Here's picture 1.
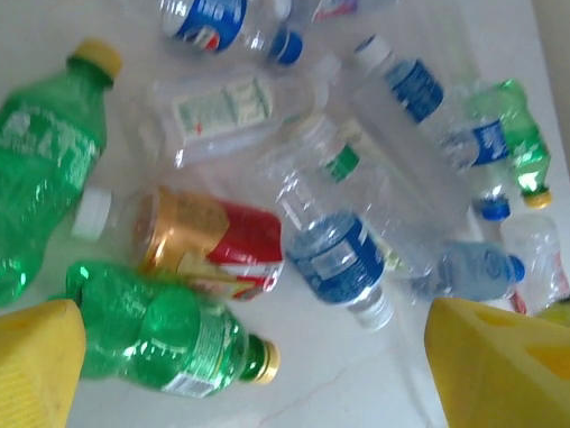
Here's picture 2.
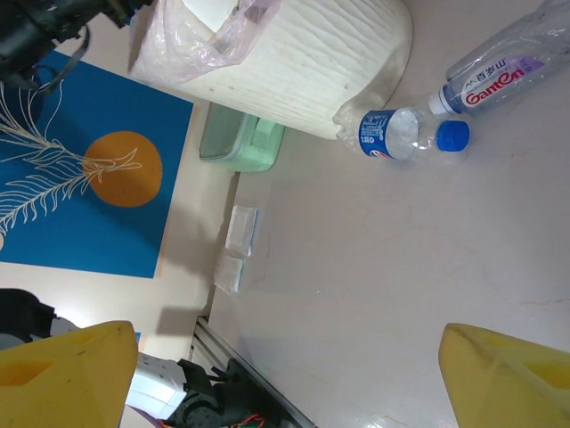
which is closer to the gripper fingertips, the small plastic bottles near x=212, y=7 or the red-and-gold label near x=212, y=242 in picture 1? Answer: The red-and-gold label.
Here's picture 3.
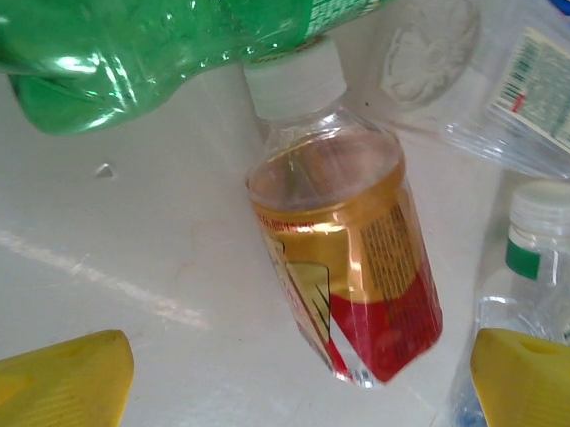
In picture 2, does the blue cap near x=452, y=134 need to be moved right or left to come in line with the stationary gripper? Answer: Left.
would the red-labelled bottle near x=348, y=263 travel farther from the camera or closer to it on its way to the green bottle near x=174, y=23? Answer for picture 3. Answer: Closer.
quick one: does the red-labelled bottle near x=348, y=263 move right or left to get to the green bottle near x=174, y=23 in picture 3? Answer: Left.
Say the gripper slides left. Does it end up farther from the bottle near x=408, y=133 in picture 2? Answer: Yes.
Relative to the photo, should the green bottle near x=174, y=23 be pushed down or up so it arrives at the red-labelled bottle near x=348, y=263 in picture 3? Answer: Down.
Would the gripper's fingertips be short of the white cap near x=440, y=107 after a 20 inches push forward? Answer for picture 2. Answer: No.
